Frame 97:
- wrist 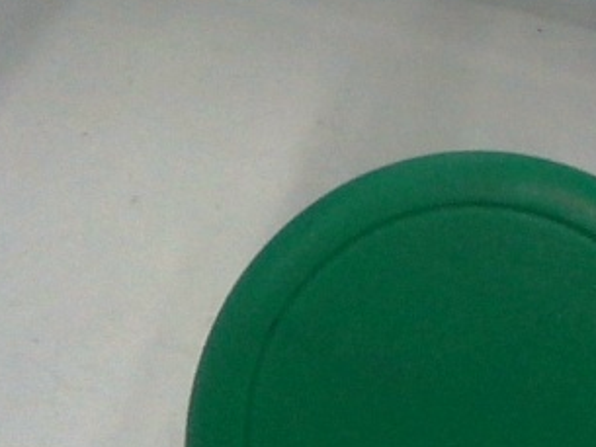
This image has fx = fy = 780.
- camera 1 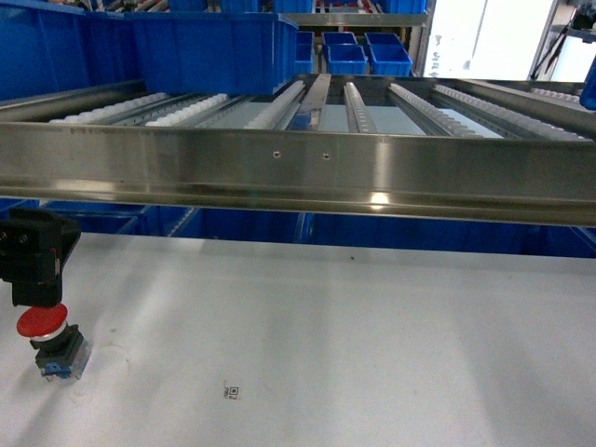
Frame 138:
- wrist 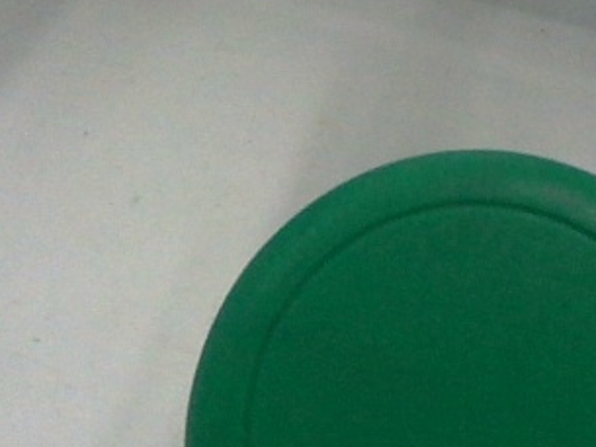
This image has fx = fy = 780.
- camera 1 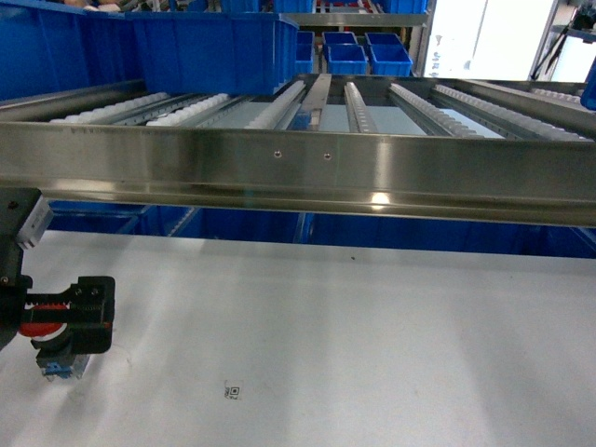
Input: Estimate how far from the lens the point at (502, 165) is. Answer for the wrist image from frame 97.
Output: 6.9 centimetres.
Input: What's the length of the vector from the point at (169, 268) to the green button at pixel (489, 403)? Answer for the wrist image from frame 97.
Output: 26.5 centimetres.
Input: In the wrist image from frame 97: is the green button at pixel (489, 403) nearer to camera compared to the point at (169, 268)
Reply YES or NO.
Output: YES.
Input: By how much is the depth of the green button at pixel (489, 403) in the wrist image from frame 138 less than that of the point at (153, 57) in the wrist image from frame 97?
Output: 32.6 centimetres.
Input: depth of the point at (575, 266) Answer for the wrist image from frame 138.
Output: 6.4 centimetres.
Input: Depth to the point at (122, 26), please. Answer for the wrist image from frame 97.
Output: 40.3 centimetres.
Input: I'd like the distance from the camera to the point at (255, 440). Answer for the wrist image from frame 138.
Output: 6.6 centimetres.
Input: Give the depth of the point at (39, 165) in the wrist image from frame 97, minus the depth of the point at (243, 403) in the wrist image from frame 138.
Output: 28.4 centimetres.
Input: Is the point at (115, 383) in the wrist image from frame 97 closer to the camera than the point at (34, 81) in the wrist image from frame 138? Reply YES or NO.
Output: YES.
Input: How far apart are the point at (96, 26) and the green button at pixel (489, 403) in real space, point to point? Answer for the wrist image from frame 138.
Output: 37.5 centimetres.
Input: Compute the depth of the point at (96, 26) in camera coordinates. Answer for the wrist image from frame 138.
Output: 40.1 centimetres.
